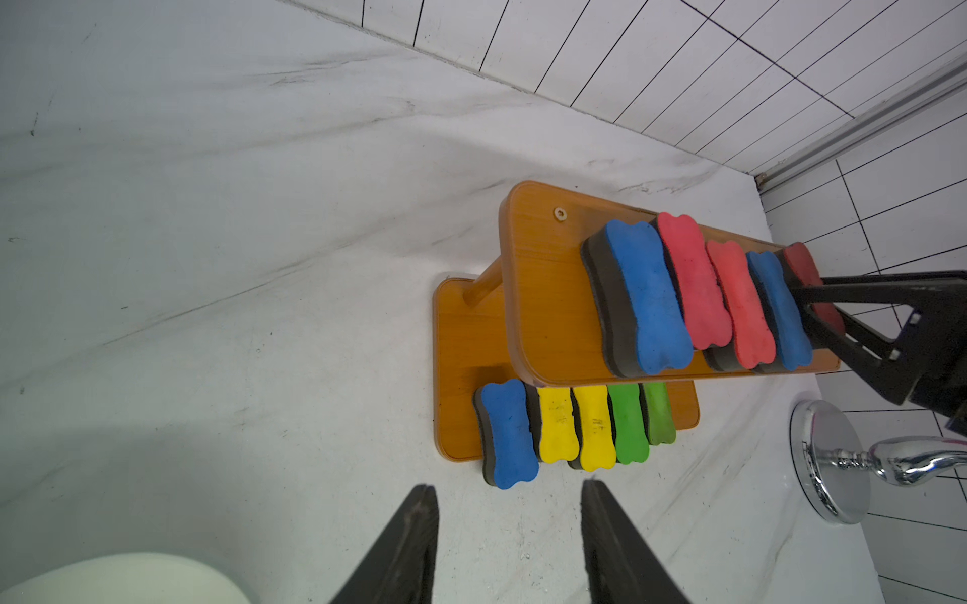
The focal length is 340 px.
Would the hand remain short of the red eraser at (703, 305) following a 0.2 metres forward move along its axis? No
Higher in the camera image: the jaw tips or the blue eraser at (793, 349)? The blue eraser at (793, 349)
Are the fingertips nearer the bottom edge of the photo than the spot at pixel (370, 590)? No
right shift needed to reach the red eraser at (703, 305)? Yes
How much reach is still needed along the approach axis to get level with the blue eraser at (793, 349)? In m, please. 0.108 metres
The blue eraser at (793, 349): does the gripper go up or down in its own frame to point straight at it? Down
